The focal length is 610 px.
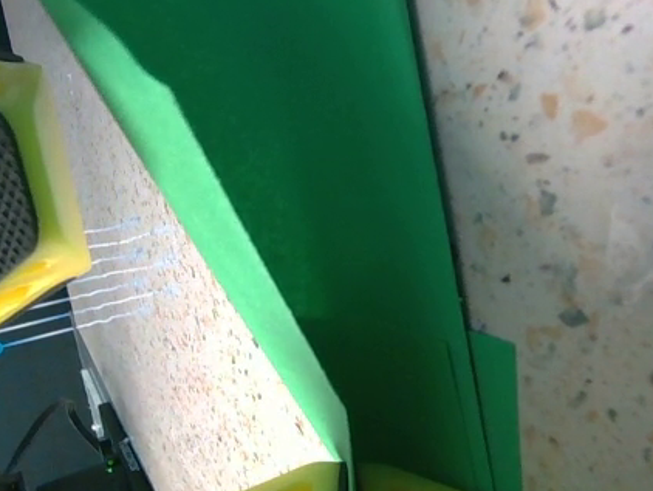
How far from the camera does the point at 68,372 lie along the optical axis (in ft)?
2.374

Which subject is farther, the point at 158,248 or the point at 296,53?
the point at 158,248

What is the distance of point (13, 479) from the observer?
41.5cm

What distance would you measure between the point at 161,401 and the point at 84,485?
0.632 feet

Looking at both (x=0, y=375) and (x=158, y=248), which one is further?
(x=0, y=375)

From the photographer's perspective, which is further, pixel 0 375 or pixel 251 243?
pixel 0 375

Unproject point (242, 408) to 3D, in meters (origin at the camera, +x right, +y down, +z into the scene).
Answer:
(-0.024, 0.046, 0.171)

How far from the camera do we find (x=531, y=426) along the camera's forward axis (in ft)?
0.224

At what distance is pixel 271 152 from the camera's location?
0.076 meters

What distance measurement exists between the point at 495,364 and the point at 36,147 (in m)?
0.057

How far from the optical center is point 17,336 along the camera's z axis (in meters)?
0.687

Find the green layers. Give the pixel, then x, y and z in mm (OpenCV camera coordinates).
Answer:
[308, 121], at (-2, -15, 75)

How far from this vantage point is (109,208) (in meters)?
0.295

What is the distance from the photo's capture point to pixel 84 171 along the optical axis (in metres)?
0.341

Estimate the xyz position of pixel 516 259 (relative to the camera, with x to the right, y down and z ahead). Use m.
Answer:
(0.021, 0.002, 0.065)

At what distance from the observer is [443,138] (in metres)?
0.071

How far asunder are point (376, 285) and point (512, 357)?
19 millimetres
